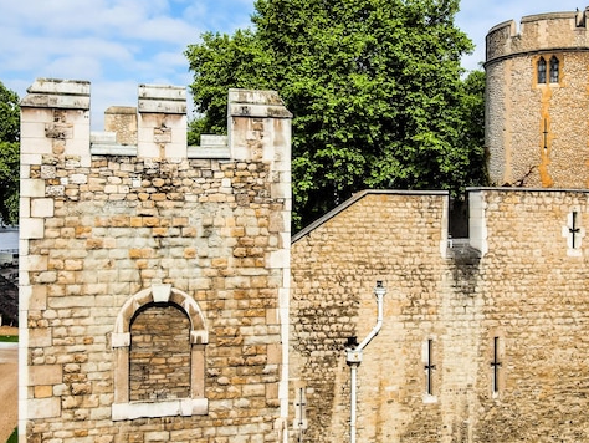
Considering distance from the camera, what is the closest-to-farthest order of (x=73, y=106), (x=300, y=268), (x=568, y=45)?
(x=73, y=106), (x=300, y=268), (x=568, y=45)

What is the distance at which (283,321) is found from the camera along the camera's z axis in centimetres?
928

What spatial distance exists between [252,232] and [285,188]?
2.64 feet

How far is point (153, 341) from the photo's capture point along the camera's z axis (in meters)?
9.08

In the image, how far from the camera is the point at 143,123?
8.80m

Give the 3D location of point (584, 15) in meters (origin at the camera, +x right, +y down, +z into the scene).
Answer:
(7.75, -5.49, 16.17)

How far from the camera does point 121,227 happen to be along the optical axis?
8868 mm

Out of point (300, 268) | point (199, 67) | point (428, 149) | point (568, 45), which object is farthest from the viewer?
point (199, 67)

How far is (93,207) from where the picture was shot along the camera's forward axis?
8790 millimetres

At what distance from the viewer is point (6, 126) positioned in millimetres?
39184

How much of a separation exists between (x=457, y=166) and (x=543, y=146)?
3734 millimetres

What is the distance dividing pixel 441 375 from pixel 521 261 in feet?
9.18

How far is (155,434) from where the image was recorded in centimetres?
901

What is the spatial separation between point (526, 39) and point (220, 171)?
11338 mm

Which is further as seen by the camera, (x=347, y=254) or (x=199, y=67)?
(x=199, y=67)

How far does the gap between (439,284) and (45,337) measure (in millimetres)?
7170

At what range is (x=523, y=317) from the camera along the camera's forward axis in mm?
12568

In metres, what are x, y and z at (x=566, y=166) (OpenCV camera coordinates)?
(7.28, -1.48, 16.41)

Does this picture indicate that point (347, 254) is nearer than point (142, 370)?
No

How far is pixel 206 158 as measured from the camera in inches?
358

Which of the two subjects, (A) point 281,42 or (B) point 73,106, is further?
(A) point 281,42

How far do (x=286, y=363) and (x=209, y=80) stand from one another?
1423 cm

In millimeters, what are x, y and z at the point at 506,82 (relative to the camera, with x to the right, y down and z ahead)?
(5959, -3897, 17205)
